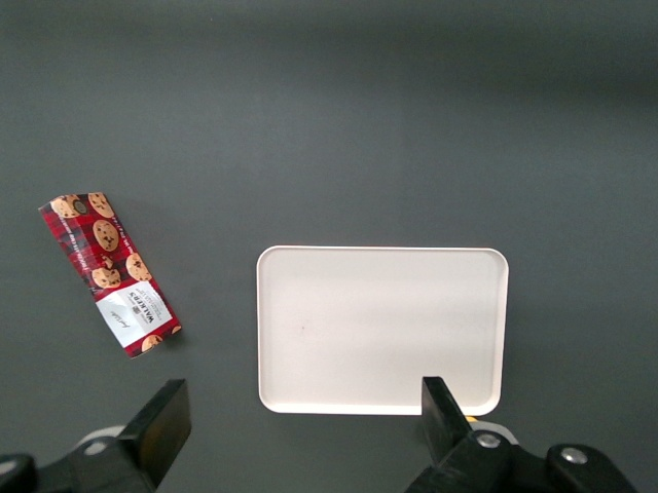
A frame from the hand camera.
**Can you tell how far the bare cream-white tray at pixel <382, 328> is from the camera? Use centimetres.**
61.8

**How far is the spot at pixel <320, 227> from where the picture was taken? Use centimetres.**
60.2

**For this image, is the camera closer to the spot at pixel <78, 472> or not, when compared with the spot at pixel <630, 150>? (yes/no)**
Yes

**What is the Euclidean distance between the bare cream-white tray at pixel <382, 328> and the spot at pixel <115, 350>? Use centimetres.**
42.6

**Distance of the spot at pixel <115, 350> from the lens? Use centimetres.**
63.2

